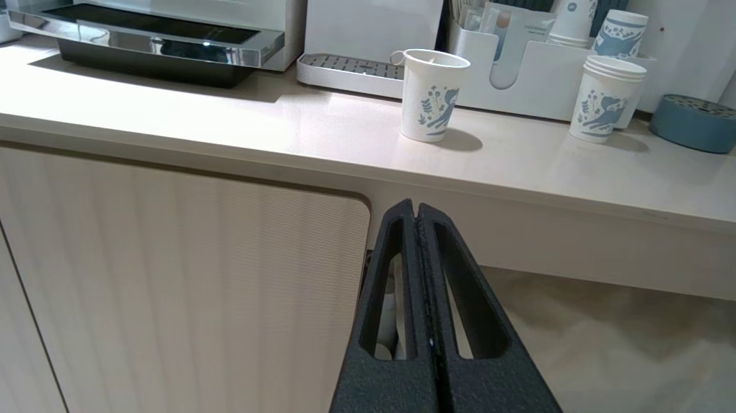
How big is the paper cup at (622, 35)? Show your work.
Actual size ~ 5.6 cm
Edge pixels: (600, 28), (640, 41)
Size in pixels = sqrt((640 - 600)**2 + (41 - 28)**2) = 42 px
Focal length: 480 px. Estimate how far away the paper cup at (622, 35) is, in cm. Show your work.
Depth = focal length * actual size / size in pixels = 480 * 5.6 / 42 = 64.0 cm
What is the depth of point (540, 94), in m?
0.675
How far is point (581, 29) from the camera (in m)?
0.690
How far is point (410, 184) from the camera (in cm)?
48.8
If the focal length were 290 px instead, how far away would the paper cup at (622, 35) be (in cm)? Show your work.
Depth = focal length * actual size / size in pixels = 290 * 5.6 / 42 = 38.7 cm
